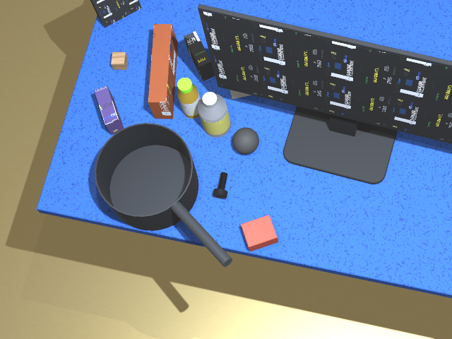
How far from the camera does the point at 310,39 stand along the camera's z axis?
4.891 feet

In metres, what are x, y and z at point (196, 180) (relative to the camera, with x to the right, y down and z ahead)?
(-0.061, 0.023, 1.834)

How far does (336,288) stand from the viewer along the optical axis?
2.67 metres

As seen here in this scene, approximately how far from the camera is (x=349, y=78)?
1.58 meters

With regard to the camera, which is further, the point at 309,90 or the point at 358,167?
the point at 358,167

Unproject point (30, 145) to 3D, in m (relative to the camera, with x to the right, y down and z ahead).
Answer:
(-0.651, -0.081, 2.933)

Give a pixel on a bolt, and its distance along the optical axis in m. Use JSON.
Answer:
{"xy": [221, 187], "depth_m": 1.842}

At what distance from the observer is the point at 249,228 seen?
1789 millimetres

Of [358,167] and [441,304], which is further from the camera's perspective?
[441,304]

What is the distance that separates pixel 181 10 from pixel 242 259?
973mm

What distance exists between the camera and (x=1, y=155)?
2.93 m

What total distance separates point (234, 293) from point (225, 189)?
90.1 centimetres

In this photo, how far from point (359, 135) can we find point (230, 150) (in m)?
0.28

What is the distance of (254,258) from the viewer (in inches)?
107.41

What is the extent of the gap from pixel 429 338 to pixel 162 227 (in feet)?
3.69

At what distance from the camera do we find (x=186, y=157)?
6.177 feet

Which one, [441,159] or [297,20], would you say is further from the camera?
[297,20]

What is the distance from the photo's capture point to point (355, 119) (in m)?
1.75

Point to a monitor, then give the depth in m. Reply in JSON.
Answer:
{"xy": [332, 89], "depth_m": 1.649}
